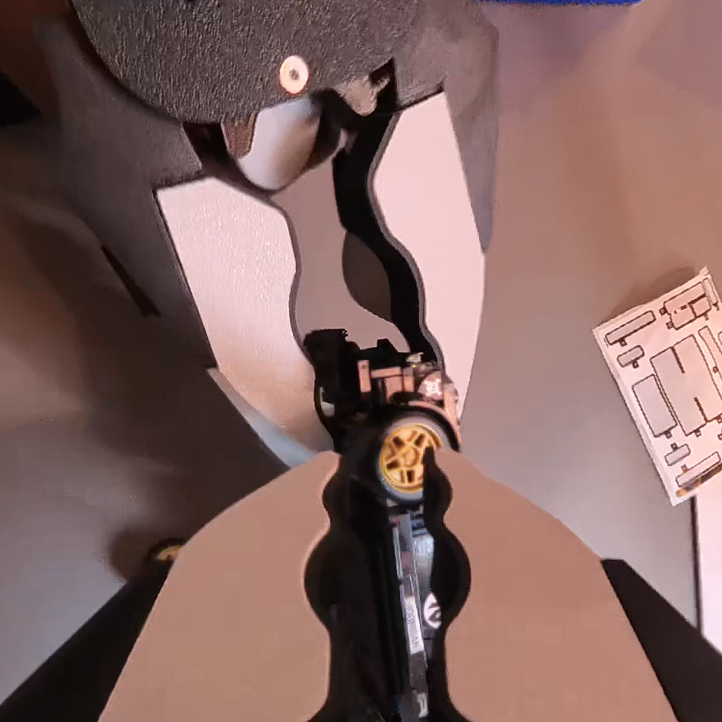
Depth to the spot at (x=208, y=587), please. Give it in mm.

86 mm

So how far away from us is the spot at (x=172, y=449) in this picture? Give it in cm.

23.1 cm

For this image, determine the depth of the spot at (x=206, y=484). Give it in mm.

231 mm

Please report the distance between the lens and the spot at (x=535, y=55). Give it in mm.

374 mm

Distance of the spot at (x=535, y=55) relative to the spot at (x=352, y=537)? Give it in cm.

30.7 cm

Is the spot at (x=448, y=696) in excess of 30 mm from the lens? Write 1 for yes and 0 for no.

1

